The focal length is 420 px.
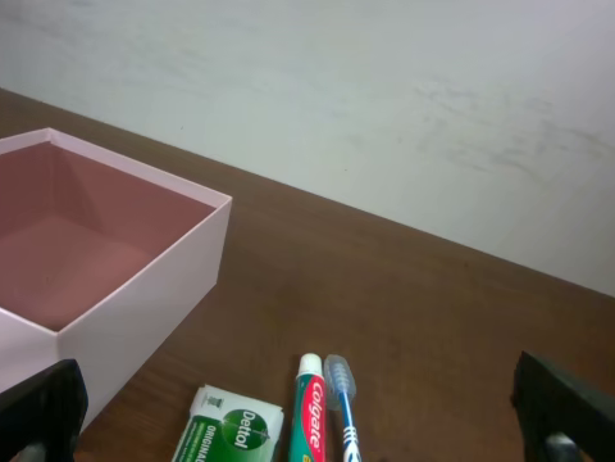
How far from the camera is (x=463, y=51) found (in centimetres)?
51.9

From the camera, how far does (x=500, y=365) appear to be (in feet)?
1.33

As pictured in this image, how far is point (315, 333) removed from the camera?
0.37 metres

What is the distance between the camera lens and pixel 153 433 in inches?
9.94

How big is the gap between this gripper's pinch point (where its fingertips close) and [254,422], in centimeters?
17.2

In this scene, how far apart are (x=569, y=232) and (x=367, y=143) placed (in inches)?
11.89

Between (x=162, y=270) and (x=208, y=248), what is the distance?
7.2cm

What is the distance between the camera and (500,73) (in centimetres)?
51.9

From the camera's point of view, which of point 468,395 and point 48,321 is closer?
point 48,321

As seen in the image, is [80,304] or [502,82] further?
[502,82]

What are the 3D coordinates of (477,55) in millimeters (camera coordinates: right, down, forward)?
(207, -214, 517)

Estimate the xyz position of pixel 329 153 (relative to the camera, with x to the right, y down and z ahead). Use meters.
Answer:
(0.032, -0.114, 0.616)

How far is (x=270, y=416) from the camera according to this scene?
25.4 centimetres

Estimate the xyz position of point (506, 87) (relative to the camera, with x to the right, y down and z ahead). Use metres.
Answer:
(0.245, -0.177, 0.524)

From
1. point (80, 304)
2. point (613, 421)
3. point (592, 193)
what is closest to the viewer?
point (613, 421)

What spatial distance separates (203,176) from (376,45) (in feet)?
0.96

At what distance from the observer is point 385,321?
414mm

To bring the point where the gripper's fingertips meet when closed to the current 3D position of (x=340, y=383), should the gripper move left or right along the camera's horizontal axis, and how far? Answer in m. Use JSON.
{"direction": "right", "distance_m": 0.029}

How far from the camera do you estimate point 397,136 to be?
1.914 feet

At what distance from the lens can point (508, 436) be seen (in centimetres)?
32.9

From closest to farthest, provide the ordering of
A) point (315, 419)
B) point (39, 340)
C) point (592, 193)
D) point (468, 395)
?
point (39, 340)
point (315, 419)
point (468, 395)
point (592, 193)

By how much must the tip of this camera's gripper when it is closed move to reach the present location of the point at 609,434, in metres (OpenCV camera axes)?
(0.054, -0.002, -0.026)

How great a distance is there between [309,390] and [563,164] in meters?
0.46

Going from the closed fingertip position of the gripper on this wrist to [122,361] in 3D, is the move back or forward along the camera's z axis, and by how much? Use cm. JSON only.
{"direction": "forward", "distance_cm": 16.3}

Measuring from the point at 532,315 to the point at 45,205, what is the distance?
55.1cm

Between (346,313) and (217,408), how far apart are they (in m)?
0.19

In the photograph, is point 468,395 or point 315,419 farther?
point 468,395
